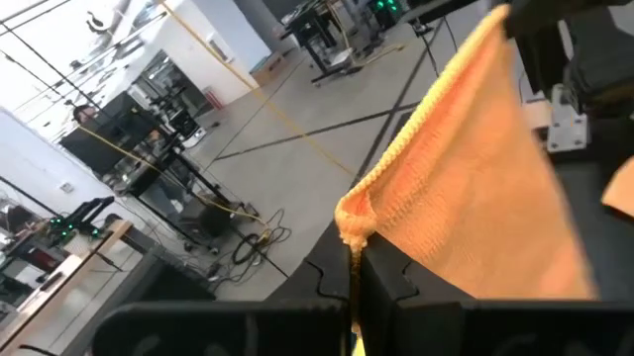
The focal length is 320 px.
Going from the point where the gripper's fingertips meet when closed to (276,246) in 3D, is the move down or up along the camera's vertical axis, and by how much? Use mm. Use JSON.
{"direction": "down", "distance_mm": 490}

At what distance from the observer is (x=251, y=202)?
332.4 centimetres

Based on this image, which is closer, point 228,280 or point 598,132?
point 598,132

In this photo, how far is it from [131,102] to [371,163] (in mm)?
1974

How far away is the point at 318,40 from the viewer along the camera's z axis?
462.4 centimetres

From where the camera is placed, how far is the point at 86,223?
243.6 cm

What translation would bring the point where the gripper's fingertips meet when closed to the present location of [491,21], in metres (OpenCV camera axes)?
(0.075, -0.099, 0.048)

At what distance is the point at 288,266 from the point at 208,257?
1.10 metres

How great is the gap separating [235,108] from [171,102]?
121.5 cm

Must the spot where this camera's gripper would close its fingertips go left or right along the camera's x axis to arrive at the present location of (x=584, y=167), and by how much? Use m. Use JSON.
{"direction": "right", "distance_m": 0.401}

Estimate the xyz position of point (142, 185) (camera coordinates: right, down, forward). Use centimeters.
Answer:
(-145.8, 3.5, 261.7)

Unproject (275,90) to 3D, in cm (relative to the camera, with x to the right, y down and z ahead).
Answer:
(-80.4, -167.7, 590.8)

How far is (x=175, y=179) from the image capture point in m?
2.94

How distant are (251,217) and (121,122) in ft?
4.36

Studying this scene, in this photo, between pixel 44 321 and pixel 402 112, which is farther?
pixel 402 112

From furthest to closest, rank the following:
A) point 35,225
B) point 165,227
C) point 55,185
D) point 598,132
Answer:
point 55,185 > point 165,227 > point 35,225 > point 598,132

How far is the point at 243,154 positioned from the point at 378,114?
7.624 ft

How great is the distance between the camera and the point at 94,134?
2.37 meters

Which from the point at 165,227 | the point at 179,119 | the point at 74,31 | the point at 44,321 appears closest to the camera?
the point at 44,321

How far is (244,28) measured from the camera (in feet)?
20.05

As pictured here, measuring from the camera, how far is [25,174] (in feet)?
12.09

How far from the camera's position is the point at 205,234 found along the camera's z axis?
295.8cm

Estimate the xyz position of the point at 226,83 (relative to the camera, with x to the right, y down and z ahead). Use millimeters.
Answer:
(-1860, -1954, 6380)

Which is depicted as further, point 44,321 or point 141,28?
point 141,28

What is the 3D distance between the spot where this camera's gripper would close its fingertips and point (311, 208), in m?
2.48

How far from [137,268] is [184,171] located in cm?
107.4

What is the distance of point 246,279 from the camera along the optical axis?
96.10 inches
